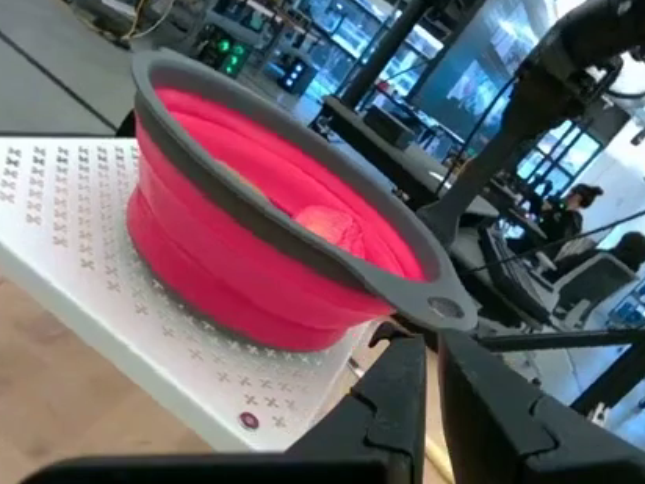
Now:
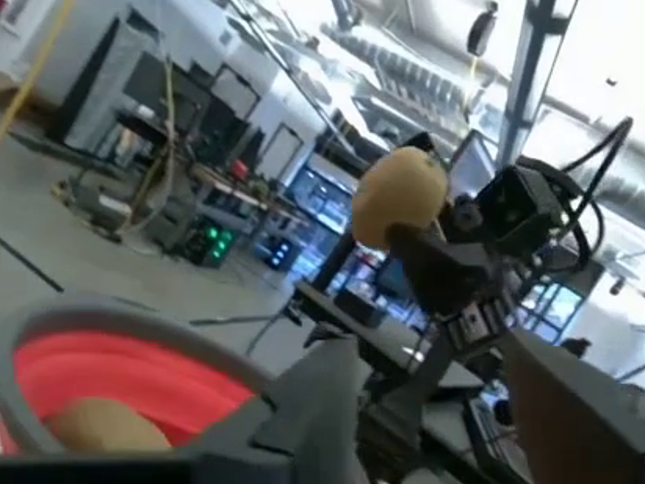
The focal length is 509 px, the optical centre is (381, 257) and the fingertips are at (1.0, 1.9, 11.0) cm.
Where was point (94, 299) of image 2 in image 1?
[192, 63]
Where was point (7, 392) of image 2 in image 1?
[168, 121]
